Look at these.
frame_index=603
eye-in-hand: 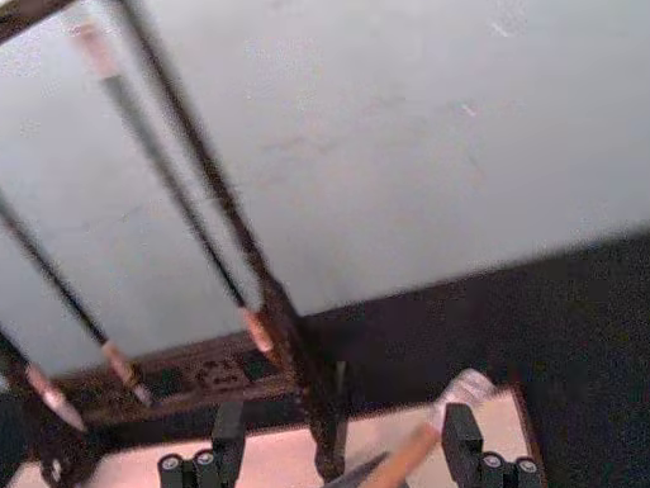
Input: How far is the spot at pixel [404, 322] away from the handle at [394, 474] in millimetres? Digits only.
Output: 242
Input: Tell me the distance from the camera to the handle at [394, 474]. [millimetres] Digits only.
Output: 230
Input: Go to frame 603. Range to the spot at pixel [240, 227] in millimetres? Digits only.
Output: 304
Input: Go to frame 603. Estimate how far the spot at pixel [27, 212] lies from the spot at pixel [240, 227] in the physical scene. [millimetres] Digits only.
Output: 346
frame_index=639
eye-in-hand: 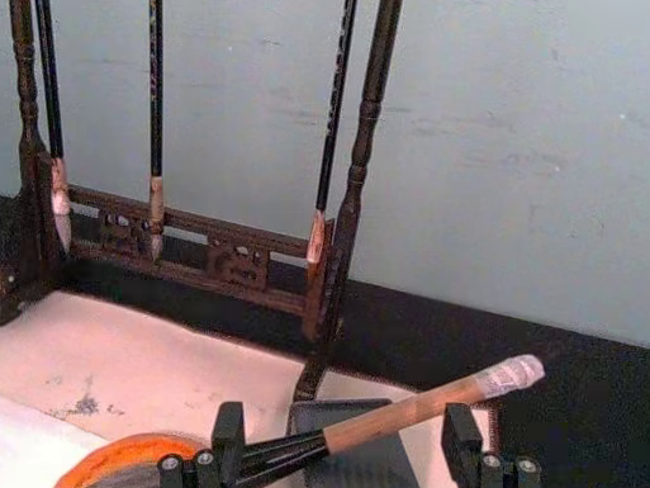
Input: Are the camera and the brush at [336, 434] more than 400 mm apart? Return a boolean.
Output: false
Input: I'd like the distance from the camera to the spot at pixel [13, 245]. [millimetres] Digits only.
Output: 390
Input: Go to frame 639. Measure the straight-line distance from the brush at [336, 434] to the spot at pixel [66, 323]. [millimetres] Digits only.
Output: 268
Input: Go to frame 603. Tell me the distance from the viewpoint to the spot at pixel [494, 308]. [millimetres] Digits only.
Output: 432
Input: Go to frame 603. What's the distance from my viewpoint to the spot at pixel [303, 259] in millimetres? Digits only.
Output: 511
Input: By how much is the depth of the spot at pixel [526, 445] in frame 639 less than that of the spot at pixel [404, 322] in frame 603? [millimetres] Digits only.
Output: 117
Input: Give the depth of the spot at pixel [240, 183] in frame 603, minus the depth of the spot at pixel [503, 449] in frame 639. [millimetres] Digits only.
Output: 134
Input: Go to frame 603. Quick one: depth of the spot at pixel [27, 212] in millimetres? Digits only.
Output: 526
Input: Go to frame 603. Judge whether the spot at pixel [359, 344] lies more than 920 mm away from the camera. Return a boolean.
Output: false
